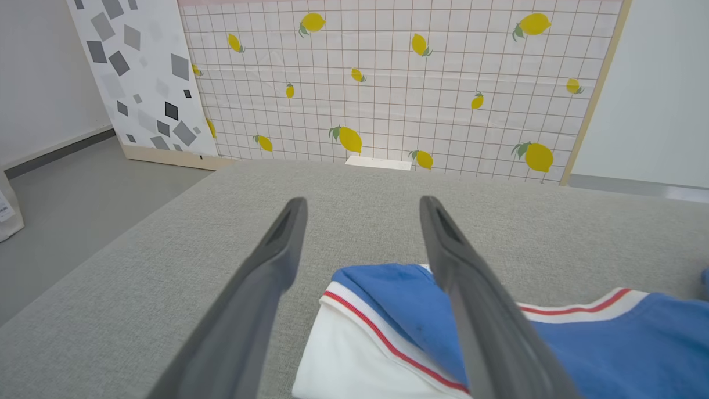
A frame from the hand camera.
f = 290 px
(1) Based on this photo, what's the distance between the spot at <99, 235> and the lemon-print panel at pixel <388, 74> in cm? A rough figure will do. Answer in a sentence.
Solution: The direct distance between the spot at <99, 235> and the lemon-print panel at pixel <388, 74> works out to 104 cm.
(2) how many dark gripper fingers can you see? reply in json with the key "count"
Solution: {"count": 2}
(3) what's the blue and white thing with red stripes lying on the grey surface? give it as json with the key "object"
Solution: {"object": "piece of fabric, looks like a garment"}
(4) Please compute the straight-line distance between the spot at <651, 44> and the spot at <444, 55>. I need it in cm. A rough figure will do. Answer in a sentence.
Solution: The 3D distance between the spot at <651, 44> and the spot at <444, 55> comes to 61 cm.
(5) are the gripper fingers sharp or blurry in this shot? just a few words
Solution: blurry, out of focus
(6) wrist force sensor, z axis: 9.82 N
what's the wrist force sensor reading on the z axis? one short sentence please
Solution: the wrist force sensor reads 9.82 N on the z axis.
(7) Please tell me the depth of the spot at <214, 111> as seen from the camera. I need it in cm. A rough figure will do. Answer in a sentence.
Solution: From the viewpoint of this photo, the spot at <214, 111> is 105 cm away.
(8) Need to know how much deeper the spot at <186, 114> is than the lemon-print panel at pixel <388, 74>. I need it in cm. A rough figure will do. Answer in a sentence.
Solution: From the camera, the spot at <186, 114> is more distant than the lemon-print panel at pixel <388, 74> by 27 cm.
